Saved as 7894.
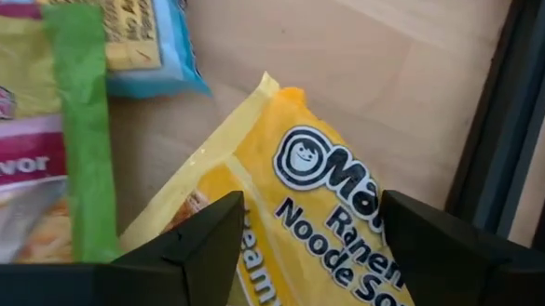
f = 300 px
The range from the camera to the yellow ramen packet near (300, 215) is 4.1 in.
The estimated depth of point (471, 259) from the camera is 2.4 in.
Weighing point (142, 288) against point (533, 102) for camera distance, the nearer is point (142, 288).
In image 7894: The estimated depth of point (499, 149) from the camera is 5.3 in.
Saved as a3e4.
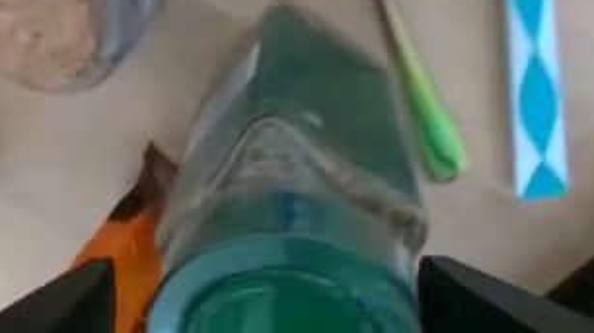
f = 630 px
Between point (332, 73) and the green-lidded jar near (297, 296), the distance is 3.1 in.
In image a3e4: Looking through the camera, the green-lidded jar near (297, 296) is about 3.9 in away.
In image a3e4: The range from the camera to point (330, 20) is 7.4 in.
